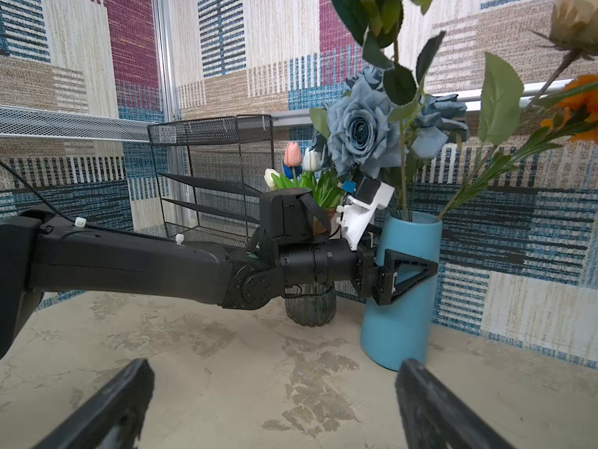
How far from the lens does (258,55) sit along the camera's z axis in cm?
64.7

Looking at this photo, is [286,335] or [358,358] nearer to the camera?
[358,358]

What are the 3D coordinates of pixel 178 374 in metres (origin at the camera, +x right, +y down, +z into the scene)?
(-0.185, 0.213, 0.393)

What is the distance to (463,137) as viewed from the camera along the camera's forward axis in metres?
0.358

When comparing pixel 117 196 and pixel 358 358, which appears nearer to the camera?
pixel 358 358

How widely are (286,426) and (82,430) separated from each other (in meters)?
0.329

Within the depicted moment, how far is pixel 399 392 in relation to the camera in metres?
0.100

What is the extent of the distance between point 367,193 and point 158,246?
0.251m

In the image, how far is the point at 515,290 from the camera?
0.511 m

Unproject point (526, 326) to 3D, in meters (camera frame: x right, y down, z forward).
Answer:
(0.395, 0.167, 0.512)

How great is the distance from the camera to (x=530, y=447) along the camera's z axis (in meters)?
0.325

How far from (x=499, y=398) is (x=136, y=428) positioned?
1.530 ft

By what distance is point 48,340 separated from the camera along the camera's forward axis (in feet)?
1.466

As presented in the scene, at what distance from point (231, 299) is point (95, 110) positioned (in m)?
0.670

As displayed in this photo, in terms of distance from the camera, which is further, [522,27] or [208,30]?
[208,30]

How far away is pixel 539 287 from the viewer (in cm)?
49.5

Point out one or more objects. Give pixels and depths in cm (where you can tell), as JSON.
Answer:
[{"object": "tall light-blue round vase", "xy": [397, 331], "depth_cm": 39.7}, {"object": "dark glass vase", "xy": [309, 307]}]

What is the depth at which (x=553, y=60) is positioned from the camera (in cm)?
42.9
